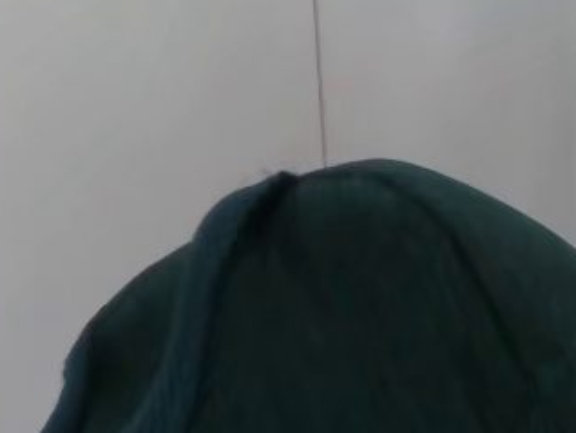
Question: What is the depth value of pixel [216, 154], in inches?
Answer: 23.5 in

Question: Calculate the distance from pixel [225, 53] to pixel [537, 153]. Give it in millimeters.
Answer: 367 mm

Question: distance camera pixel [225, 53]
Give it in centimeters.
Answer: 61.0 cm

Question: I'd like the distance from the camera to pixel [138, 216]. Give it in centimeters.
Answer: 54.9 cm

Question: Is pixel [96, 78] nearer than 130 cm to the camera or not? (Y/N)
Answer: Y

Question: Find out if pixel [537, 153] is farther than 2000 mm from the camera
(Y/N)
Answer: N

